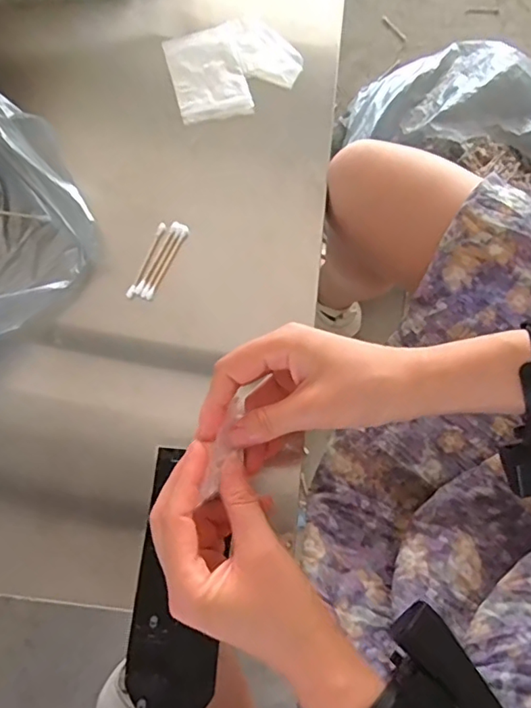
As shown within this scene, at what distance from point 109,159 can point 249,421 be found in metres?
0.31

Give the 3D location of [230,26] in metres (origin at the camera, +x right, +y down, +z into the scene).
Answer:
(-0.035, -0.322, 0.532)

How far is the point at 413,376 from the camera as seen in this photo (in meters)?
0.30

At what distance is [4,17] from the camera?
1.858 feet

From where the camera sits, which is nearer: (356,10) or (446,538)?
(446,538)

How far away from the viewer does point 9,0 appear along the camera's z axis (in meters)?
0.56

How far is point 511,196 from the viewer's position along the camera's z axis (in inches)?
16.03

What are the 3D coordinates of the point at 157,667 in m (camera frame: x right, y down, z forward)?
(-0.071, 0.206, 0.355)

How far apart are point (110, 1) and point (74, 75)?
0.299ft

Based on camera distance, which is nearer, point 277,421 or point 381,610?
point 277,421

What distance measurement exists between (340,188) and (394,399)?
0.741 feet

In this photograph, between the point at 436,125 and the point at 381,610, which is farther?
the point at 436,125

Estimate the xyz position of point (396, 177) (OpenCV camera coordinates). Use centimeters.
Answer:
(10.4, -14.1, 43.1)

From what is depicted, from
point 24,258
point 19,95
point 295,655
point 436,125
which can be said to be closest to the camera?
point 295,655

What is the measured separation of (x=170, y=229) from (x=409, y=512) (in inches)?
12.42

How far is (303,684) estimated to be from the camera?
0.927ft

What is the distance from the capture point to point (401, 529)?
0.46m

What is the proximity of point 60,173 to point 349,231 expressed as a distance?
0.25 metres

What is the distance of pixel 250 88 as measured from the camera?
0.51 m

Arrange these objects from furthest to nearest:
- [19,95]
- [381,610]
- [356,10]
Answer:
[356,10], [19,95], [381,610]

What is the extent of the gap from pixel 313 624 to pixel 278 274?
0.27m

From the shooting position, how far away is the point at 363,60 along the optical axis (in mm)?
1181

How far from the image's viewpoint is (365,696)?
282 millimetres
